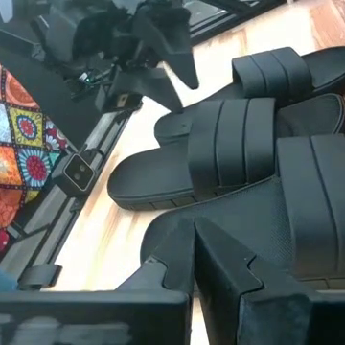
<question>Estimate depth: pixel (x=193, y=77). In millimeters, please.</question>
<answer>273 mm</answer>
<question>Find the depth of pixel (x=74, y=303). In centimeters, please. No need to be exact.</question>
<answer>3 cm</answer>
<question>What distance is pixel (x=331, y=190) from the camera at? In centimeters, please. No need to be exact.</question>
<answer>18 cm</answer>
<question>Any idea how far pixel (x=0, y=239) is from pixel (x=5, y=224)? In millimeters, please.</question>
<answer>99 mm</answer>
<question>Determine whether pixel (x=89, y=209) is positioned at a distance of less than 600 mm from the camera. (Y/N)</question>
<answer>Y</answer>
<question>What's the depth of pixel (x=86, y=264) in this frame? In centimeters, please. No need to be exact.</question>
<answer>32 cm</answer>
